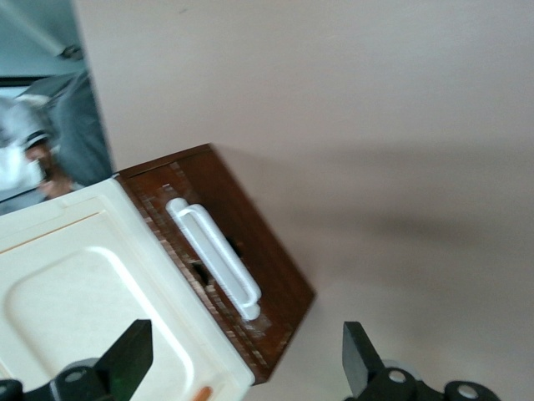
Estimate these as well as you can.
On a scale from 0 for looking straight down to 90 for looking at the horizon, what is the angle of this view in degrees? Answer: 34 deg
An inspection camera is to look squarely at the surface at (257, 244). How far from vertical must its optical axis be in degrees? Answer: 89 deg
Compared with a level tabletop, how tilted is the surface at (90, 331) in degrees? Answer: 90 deg
